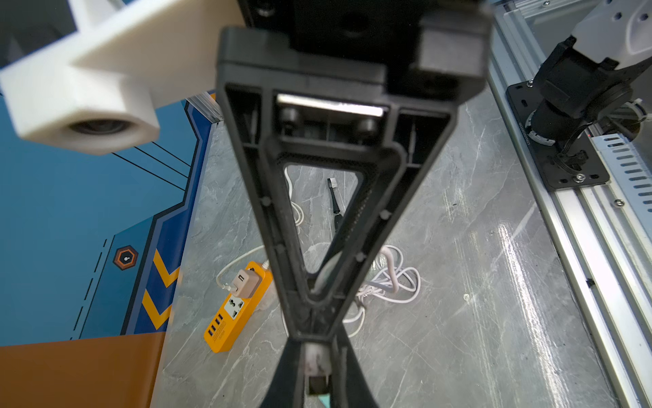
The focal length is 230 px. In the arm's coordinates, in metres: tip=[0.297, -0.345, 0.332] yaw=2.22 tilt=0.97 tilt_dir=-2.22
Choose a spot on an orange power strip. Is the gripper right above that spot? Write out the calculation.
Orange power strip: at (220, 335)
Where the gripper would land: (319, 329)
Error right in the picture ≈ -0.306 m
Error up in the picture ≈ -0.021 m
Picture right, in the arm's axes = (cos(yaw), sin(yaw)) = (cos(2.22), sin(2.22)) = (-0.605, 0.797)
Picture up, in the arm's axes = (-sin(yaw), cos(yaw)) = (-0.797, -0.605)
Move = error right · picture right + error up · picture up = -0.306 · (-0.605, 0.797) + (-0.021) · (-0.797, -0.605) = (0.202, -0.231) m
New position = tip + move = (0.297, -0.345) + (0.202, -0.231) = (0.499, -0.576) m
Length of the move = √(0.202² + (-0.231)²) = 0.307 m
Lined up (within 0.02 m)? 0.307 ≥ 0.02, so no
